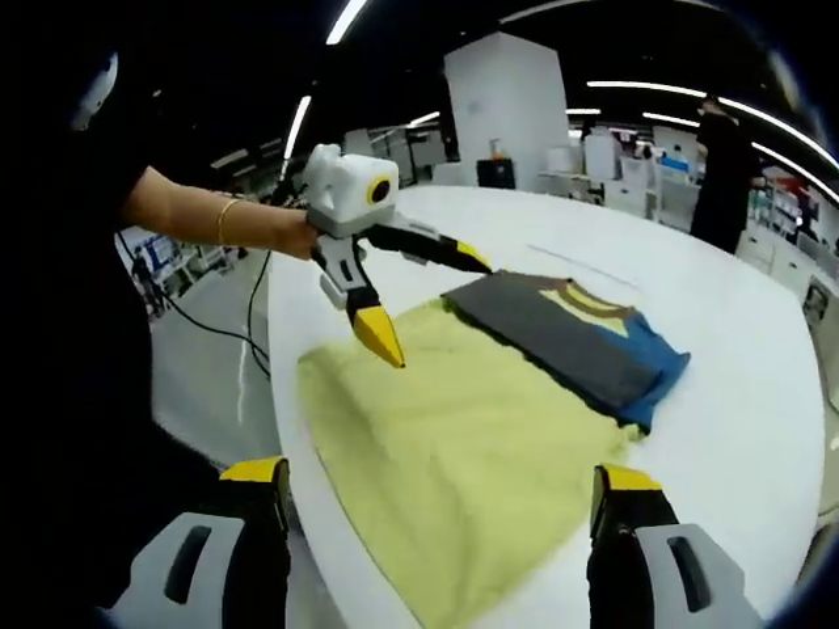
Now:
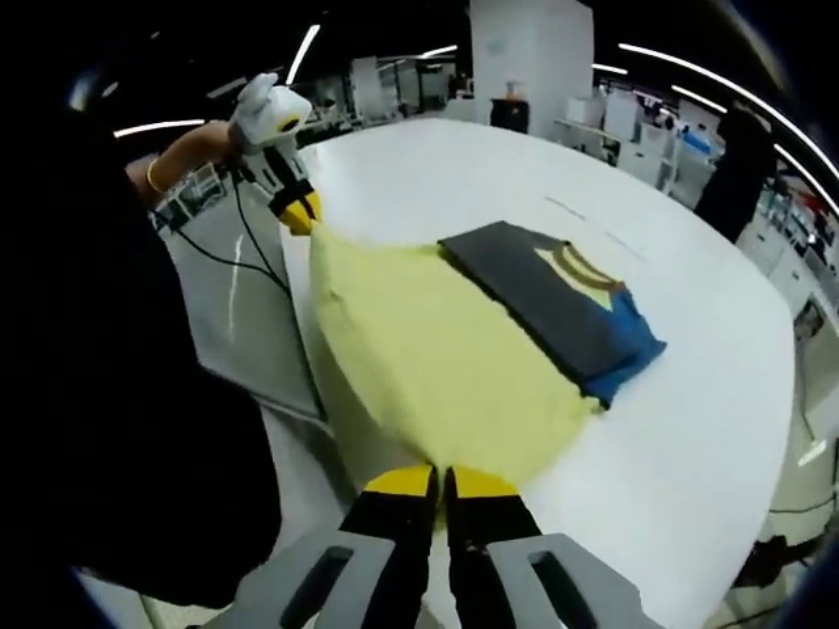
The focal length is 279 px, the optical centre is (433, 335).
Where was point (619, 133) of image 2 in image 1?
[601, 174]
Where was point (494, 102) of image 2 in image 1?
[480, 163]
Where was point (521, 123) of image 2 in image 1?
[507, 181]
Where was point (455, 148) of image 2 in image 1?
[444, 212]
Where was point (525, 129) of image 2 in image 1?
[512, 185]
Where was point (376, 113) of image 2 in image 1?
hidden
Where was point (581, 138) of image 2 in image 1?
[566, 186]
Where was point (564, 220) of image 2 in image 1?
[557, 265]
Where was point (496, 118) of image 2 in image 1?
[483, 179]
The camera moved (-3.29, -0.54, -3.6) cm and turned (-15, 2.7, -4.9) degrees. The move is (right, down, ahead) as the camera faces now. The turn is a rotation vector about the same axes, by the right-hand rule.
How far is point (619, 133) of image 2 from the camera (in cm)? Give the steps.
Match in image 1: (601, 174)
Lens distortion: too large to triangulate
Depth by eye ≈ 146.9 cm
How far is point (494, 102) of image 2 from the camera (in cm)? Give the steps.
Match in image 1: (480, 163)
Lens distortion: too large to triangulate
Depth by eye ≈ 202.7 cm
